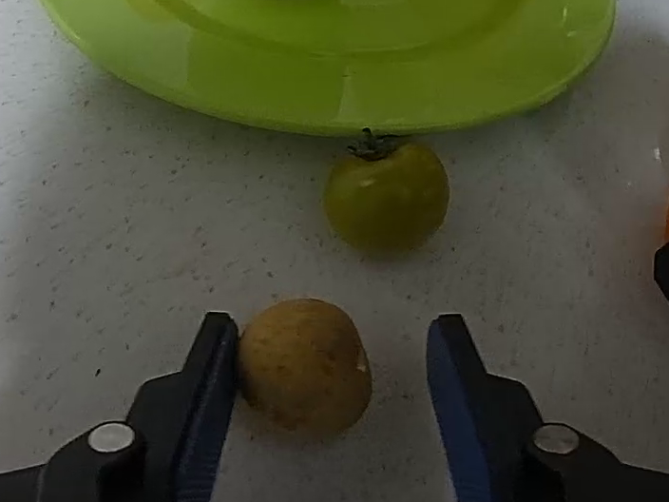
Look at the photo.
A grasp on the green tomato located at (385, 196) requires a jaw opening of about 2.9cm.
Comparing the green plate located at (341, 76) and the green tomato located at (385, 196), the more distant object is the green plate.
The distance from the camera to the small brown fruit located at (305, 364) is 10.6cm.
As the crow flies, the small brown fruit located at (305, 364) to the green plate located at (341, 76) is 8.5cm.
